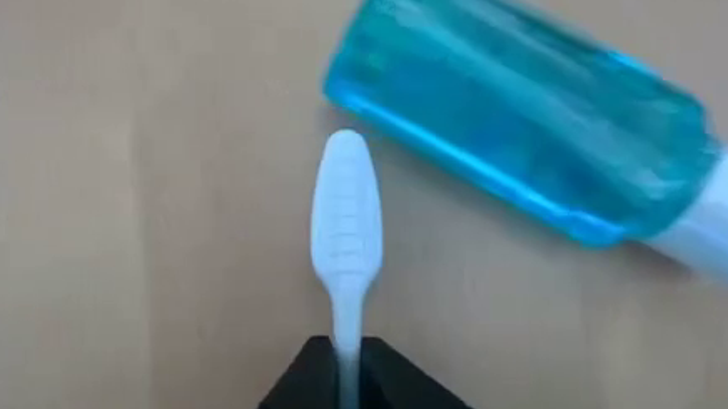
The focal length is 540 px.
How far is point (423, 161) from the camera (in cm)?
11.8
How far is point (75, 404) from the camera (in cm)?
11.5
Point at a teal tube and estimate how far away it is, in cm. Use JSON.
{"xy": [553, 132], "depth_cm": 10.0}
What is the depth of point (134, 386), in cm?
11.5
